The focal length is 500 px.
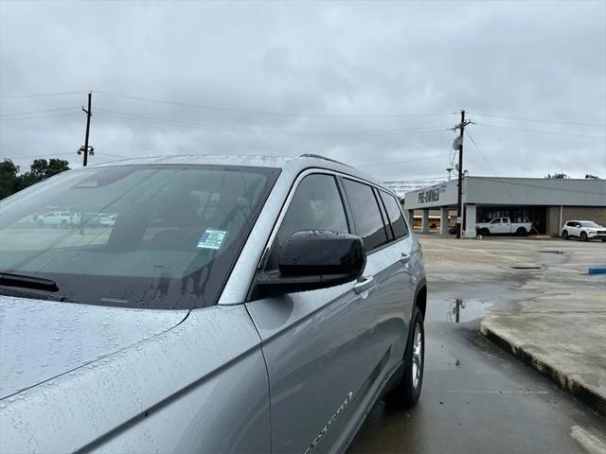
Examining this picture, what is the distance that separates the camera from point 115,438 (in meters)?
1.06

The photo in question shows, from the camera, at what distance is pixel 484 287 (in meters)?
12.1

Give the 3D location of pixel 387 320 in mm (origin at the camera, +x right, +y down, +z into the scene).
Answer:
(546, 600, 3223)

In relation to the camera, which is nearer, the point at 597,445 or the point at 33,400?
the point at 33,400

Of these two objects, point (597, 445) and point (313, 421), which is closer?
point (313, 421)

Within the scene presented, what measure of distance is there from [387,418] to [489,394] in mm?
1187

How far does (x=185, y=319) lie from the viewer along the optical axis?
1.48 metres

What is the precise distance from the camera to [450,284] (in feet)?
41.0

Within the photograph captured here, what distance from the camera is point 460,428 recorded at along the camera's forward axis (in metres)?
3.88

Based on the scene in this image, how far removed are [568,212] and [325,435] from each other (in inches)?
2088

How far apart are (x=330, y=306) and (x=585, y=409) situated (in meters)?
3.32

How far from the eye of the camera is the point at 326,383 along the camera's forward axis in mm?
2072

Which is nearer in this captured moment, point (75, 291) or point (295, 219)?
point (75, 291)

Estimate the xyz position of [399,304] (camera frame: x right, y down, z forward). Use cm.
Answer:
(69, 55, 360)

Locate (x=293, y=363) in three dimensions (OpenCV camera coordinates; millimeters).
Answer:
(-35, 479, 1751)

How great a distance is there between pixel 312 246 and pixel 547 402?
3773 mm

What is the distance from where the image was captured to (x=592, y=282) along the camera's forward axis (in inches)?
513

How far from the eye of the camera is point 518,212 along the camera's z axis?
2151 inches

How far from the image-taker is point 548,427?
12.9ft

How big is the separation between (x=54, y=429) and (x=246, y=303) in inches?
29.4

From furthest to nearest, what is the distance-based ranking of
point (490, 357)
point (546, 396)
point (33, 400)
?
point (490, 357), point (546, 396), point (33, 400)

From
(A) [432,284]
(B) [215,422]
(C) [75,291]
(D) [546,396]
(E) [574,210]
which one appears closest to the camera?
(B) [215,422]

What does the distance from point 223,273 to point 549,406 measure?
3.85 metres
